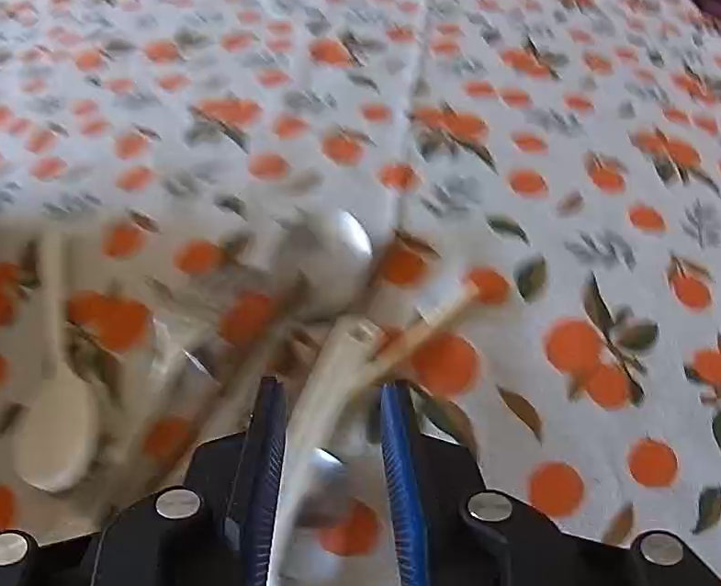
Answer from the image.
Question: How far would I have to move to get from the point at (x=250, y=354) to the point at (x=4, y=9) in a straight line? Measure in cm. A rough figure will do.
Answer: Around 62 cm.

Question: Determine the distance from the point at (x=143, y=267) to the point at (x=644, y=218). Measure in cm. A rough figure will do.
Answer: Just about 25 cm.

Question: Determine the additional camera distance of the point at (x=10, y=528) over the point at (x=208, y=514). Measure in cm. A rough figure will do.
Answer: 9 cm farther.

